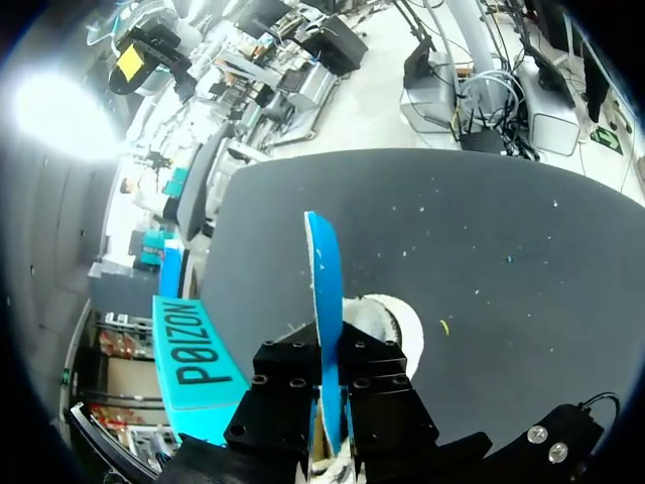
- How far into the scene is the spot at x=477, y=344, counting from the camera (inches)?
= 5
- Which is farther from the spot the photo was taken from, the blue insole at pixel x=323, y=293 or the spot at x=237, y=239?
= spot at x=237, y=239
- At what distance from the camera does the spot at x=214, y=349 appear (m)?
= 0.37
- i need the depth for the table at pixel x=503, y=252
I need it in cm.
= 12
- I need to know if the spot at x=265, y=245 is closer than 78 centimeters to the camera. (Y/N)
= Y
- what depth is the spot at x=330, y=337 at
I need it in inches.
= 4
